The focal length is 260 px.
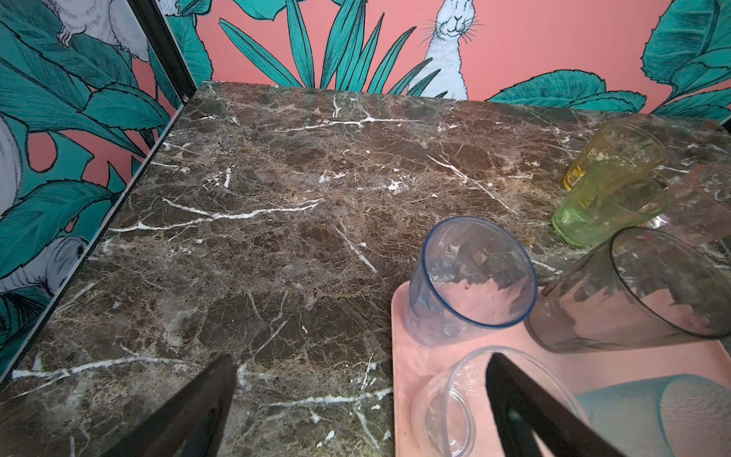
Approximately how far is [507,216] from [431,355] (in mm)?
234

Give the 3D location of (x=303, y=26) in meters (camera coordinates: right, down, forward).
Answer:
(-0.099, -0.332, 0.471)

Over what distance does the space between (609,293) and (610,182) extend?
0.234 m

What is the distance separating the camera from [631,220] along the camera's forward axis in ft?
0.982

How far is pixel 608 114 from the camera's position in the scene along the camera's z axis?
0.546m

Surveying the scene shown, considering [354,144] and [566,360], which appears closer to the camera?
[566,360]

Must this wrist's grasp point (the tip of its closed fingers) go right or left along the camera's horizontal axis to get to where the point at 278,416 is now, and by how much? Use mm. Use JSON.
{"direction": "left", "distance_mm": 77}

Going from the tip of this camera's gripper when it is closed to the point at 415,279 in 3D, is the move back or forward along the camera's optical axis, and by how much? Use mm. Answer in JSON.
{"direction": "forward", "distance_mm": 117}

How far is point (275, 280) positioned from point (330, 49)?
0.421 metres

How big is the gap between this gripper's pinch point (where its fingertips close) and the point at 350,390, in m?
0.206

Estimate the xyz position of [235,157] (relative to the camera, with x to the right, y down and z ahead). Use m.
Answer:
(-0.205, -0.098, 0.431)

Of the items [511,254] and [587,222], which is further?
[587,222]

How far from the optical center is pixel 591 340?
0.770 feet

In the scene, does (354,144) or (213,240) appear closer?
(213,240)

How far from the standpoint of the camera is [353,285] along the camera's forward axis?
0.326 m

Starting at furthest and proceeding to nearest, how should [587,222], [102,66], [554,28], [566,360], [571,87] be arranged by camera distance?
[571,87] > [554,28] > [102,66] > [587,222] > [566,360]

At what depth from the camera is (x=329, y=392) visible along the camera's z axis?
26.5 cm

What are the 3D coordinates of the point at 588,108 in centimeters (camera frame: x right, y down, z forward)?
(51.0, -23.2, 56.8)

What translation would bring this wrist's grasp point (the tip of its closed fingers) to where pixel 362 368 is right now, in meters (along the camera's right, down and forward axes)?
(0.006, 0.098, 0.184)

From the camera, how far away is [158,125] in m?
0.512

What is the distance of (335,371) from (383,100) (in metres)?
0.469

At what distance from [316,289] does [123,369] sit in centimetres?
20.9

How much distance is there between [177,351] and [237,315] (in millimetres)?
65

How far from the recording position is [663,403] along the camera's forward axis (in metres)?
0.170

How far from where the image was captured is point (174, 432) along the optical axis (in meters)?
0.065

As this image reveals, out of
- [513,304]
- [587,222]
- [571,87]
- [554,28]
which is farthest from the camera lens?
[571,87]

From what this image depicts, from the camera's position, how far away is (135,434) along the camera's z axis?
6.2 centimetres
